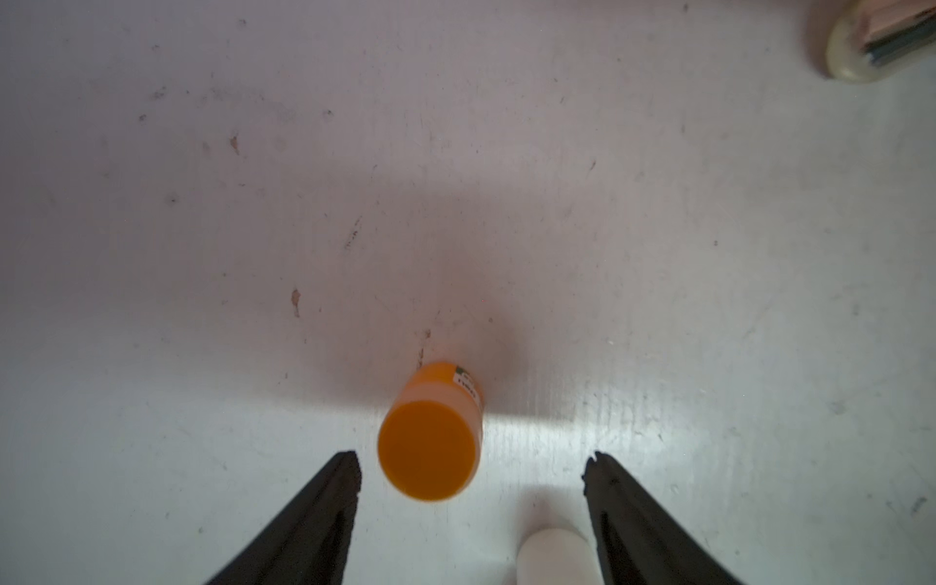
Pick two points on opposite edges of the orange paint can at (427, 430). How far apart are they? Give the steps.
Real size ≈ 3.2 cm
Edge pixels: (382, 425), (481, 437)
Size in the image = √((481 − 382)² + (437 − 425)²) = 100 px
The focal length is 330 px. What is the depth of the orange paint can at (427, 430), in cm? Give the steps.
Depth = focal length × real size / size in the image = 330 × 3.2 / 100 = 10.6 cm
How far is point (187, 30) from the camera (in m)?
0.13
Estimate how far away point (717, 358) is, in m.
0.13
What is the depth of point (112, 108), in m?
0.13
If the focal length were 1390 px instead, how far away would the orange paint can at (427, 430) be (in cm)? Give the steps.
Depth = focal length × real size / size in the image = 1390 × 3.2 / 100 = 44.5 cm
